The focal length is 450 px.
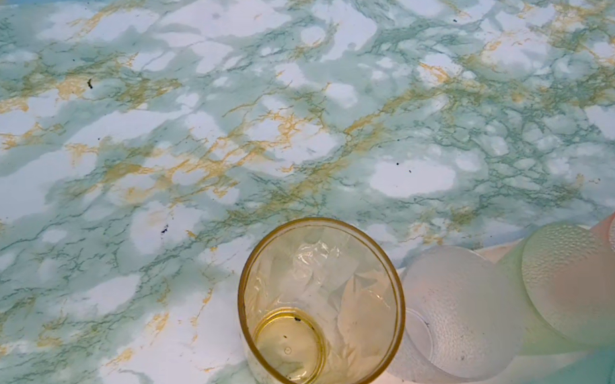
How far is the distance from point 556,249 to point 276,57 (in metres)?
0.30

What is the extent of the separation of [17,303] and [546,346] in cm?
36.7

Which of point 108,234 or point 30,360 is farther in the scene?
point 108,234

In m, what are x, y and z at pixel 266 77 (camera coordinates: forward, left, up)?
(0.457, 0.041, 0.106)

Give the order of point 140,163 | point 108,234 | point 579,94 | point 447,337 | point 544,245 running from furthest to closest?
point 579,94, point 140,163, point 108,234, point 544,245, point 447,337

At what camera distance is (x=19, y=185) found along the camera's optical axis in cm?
36.0

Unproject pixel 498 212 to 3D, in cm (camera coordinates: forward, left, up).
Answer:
(43.1, -17.6, -1.9)

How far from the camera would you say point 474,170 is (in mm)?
448

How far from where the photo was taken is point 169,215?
14.70 inches

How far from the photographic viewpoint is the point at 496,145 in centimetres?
46.7

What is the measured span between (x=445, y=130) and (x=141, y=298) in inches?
12.62

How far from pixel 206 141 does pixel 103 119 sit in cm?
9.5

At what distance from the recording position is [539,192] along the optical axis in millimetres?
450

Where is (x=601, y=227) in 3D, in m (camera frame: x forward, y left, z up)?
(0.351, -0.218, -0.026)

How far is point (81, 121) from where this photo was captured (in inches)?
15.64

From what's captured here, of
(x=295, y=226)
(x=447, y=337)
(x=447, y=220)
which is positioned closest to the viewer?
(x=295, y=226)

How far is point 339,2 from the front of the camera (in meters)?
0.52

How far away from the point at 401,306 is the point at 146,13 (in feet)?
1.29

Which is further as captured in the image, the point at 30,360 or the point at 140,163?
the point at 140,163

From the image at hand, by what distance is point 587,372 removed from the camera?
0.27m

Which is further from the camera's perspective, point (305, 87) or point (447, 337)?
point (305, 87)

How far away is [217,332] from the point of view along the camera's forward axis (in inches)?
13.29

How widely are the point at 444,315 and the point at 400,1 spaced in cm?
38.4
